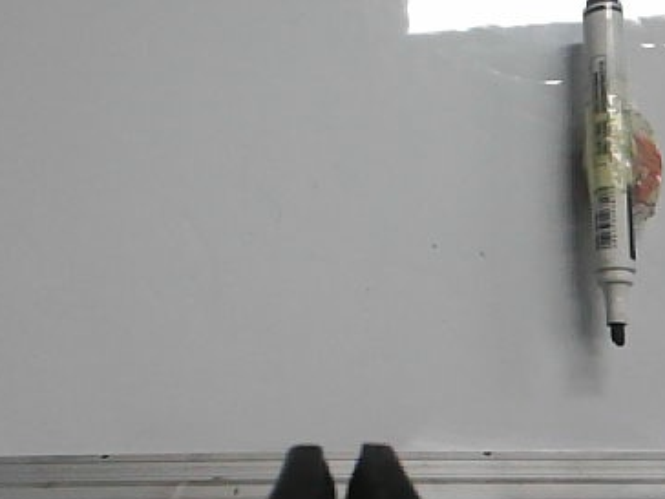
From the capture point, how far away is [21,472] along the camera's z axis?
0.325 metres

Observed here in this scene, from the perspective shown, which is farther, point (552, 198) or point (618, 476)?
point (552, 198)

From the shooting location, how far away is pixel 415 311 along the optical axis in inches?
13.27

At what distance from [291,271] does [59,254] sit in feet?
0.291

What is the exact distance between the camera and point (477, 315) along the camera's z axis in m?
0.336

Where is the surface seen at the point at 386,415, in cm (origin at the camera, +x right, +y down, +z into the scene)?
(2.0, 6.1, 32.8)

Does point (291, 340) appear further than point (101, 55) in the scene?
No

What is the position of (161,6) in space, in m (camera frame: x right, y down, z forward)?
(-0.069, -0.099, 0.369)

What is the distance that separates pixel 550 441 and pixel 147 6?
0.762 ft

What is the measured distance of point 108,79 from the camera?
36.1cm

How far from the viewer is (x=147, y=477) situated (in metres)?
0.322

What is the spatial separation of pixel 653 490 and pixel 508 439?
52 millimetres

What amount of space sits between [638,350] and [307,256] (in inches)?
5.02

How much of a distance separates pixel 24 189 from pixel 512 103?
194 millimetres

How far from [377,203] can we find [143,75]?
0.107 metres

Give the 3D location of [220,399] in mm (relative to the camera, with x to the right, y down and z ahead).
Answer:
(-41, 55, 331)

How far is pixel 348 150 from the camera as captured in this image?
353 millimetres

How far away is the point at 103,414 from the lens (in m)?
0.330

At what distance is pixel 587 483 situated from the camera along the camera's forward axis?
12.48 inches

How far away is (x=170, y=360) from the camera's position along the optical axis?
0.334m
